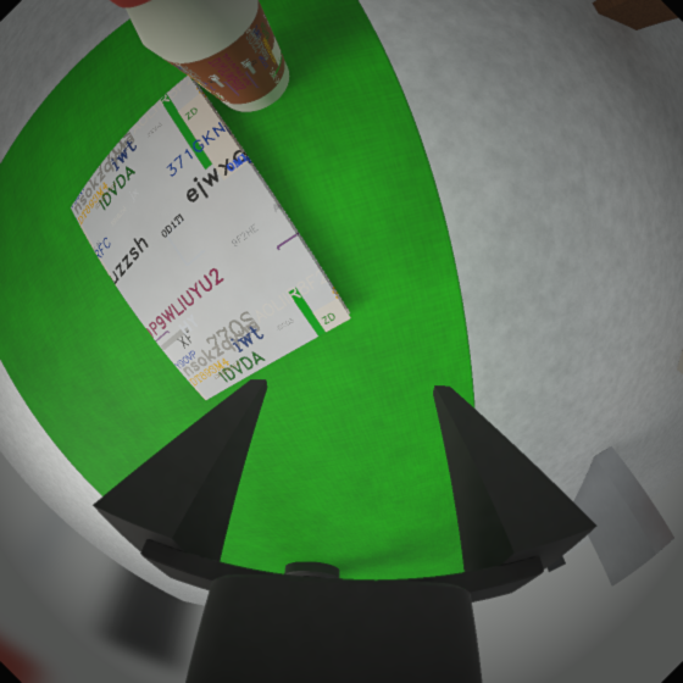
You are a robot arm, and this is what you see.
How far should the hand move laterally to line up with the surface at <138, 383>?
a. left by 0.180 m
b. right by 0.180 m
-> a
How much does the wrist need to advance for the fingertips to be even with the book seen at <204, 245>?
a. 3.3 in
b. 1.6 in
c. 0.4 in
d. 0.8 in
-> b
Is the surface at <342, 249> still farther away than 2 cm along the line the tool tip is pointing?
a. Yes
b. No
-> a
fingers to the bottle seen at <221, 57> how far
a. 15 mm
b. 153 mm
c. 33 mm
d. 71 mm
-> b
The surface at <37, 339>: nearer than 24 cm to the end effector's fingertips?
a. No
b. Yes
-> a
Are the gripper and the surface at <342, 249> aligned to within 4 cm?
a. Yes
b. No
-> b
